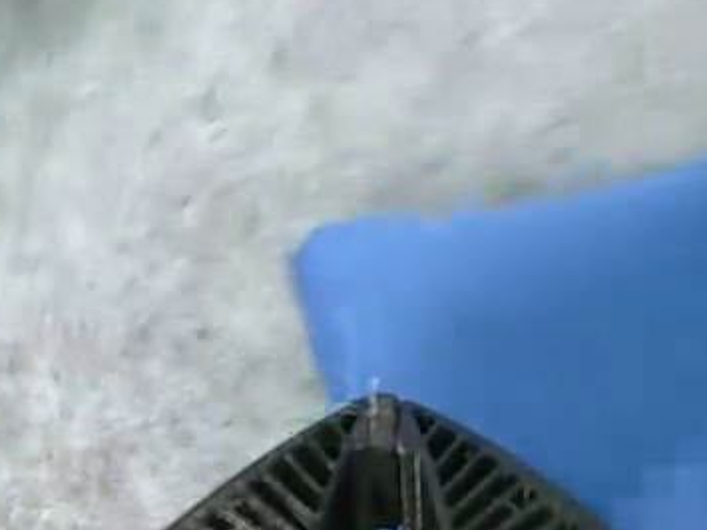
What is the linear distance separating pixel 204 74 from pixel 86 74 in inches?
0.87

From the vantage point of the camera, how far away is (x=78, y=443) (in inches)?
6.62

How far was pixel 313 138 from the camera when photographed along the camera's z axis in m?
0.171

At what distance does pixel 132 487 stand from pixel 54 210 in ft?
0.173

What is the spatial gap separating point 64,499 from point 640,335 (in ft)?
0.345

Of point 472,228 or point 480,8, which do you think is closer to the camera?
point 472,228

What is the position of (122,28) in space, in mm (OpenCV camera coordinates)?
(-44, -45, 177)

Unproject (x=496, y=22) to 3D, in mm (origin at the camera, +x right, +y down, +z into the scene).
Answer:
(27, -46, 171)

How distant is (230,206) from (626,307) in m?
0.074

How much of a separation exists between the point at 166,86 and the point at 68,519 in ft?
0.265

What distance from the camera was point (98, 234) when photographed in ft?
0.565

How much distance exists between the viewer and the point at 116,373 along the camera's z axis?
0.554ft

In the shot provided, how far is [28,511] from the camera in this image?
0.550ft

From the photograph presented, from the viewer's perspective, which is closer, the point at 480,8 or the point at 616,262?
the point at 616,262

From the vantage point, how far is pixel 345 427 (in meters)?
0.114

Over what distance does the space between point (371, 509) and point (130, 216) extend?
0.085 meters

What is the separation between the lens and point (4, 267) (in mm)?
173

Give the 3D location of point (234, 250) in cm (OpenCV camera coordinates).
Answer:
(-2.2, -0.3, 17.0)

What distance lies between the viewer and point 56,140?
0.175 metres

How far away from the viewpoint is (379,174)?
0.555 ft

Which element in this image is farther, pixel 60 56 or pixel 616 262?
pixel 60 56
